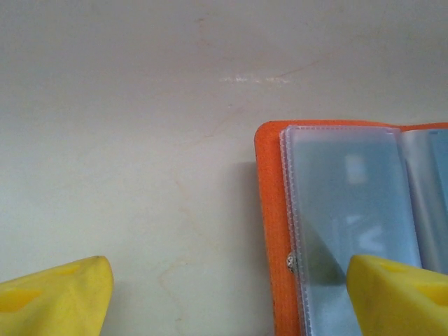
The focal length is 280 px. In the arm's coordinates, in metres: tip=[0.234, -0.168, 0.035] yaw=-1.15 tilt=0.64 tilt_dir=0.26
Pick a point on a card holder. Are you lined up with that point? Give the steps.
Card holder: at (350, 203)
Going straight down, the gripper lands at: (222, 260)
Error right in the picture ≈ 0.045 m
Error up in the picture ≈ 0.023 m
Picture right, in the arm's axes = (cos(yaw), sin(yaw)) = (cos(-1.15), sin(-1.15)) = (0.408, -0.913)
Picture up, in the arm's axes = (-sin(yaw), cos(yaw)) = (0.913, 0.408)
Move = error right * picture right + error up * picture up = 0.045 * (0.408, -0.913) + 0.023 * (0.913, 0.408) = (0.039, -0.032) m
Goal = tip + move = (0.234, -0.168) + (0.039, -0.032) = (0.273, -0.200) m
Distance to move = sqrt(0.039^2 + (-0.032)^2) = 0.050 m
Lined up (within 0.02 m)? 0.050 >= 0.02, so no
